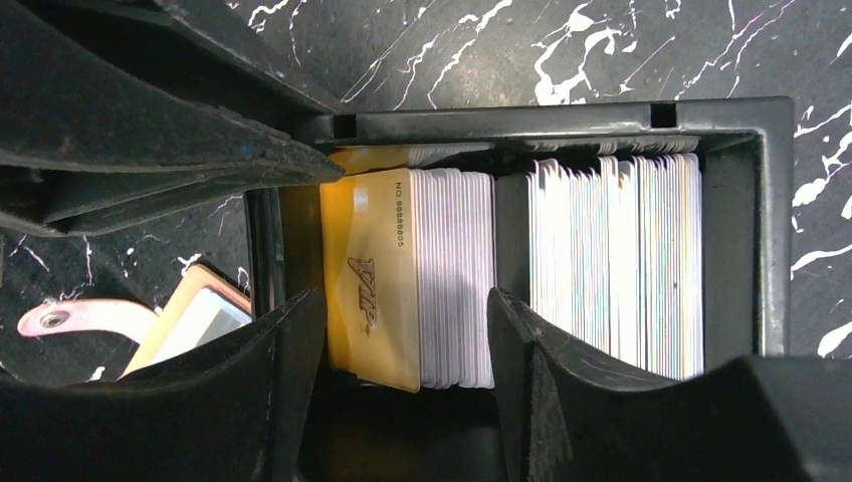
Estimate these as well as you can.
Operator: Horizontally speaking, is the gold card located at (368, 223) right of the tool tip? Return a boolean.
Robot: false
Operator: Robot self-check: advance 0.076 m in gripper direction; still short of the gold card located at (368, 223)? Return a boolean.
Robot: false
